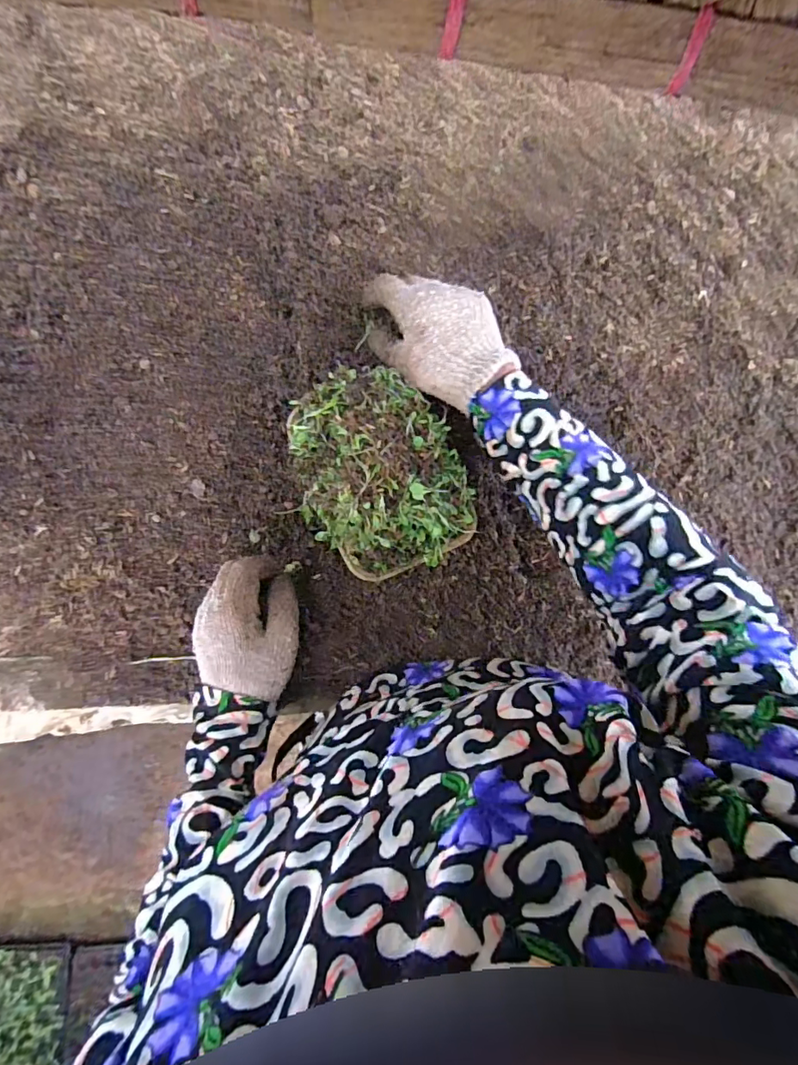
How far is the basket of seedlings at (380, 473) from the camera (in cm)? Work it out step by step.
Edge pixels: (378, 366), (378, 582)
True span ≈ 18.5 cm
Span in pixels = 582 − 366 = 216 px
Focal length ≈ 490 px
Depth = focal length × true span ÷ span in pixels = 490 × 18.5 ÷ 216 = 42.0 cm
